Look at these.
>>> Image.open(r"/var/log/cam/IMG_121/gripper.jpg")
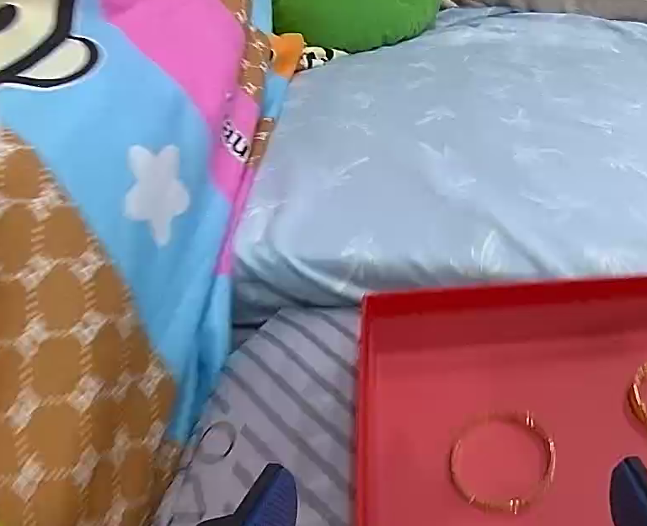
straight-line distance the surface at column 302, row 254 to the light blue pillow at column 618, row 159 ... 30 centimetres
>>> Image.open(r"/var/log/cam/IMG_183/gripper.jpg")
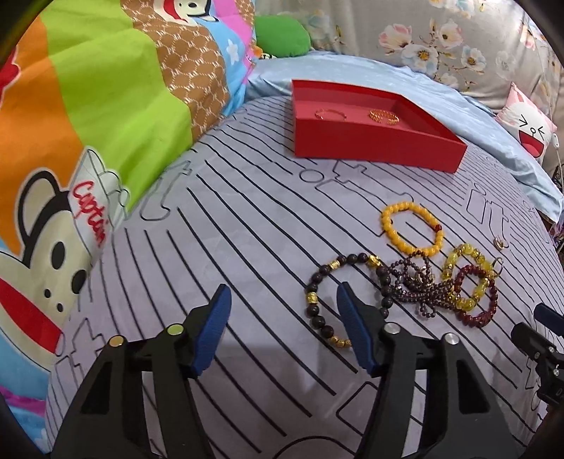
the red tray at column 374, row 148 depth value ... 22 centimetres
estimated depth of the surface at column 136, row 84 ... 18 centimetres
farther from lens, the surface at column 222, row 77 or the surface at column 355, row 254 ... the surface at column 222, row 77
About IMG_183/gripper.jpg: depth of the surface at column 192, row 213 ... 18 centimetres
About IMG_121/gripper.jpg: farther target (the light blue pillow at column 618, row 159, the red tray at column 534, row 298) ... the light blue pillow
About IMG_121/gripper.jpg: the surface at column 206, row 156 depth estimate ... 37 centimetres
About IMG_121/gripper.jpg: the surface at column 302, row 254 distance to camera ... 36 centimetres
